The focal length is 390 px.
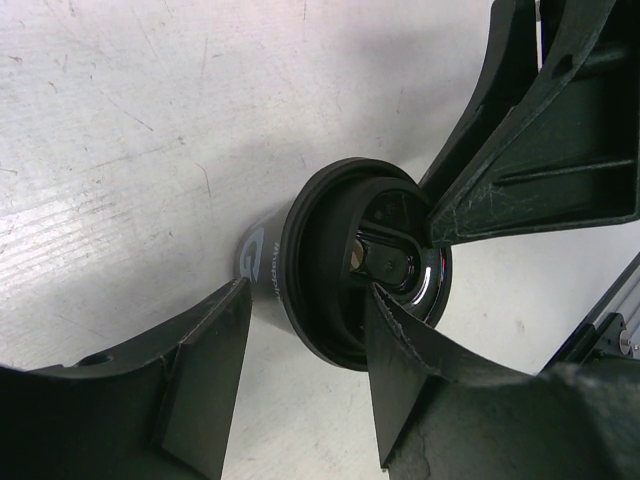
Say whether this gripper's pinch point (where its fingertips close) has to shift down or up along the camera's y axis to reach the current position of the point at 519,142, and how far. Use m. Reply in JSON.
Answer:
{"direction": "up", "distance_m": 0.057}

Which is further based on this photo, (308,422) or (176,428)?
(308,422)

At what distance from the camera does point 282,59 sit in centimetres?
26.0

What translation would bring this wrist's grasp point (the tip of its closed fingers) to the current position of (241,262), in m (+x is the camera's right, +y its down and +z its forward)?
(-0.040, -0.007, 0.082)

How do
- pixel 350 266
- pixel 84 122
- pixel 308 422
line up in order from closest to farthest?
pixel 350 266 → pixel 84 122 → pixel 308 422

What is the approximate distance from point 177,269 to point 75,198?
0.06 meters

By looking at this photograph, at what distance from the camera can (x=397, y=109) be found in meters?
0.31

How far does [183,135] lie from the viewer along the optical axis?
22.3 cm

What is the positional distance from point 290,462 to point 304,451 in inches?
0.44

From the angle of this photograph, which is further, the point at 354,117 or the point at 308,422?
the point at 354,117

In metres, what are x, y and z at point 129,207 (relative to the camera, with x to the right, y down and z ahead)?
(-0.099, -0.020, 0.206)

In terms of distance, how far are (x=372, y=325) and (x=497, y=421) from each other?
0.08m

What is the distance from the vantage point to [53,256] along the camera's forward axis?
187 mm

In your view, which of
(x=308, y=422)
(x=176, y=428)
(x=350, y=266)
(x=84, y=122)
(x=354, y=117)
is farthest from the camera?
(x=354, y=117)

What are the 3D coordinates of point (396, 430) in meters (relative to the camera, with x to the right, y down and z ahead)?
(0.017, 0.039, 0.083)

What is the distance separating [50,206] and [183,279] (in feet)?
0.24

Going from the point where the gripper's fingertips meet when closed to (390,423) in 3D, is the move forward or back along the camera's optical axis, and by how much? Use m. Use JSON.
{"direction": "back", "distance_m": 0.060}

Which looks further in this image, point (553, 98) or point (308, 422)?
point (308, 422)

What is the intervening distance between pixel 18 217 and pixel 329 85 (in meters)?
0.20

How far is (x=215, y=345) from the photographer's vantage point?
10.3 cm

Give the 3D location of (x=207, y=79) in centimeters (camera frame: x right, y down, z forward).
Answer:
(-6.6, -9.8, 23.3)

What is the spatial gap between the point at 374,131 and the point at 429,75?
87 millimetres

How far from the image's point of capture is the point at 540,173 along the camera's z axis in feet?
0.51

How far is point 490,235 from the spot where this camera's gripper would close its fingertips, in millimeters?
83

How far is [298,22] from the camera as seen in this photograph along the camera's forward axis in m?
0.27

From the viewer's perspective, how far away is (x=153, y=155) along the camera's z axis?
0.21 metres

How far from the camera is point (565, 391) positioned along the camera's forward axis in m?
0.03
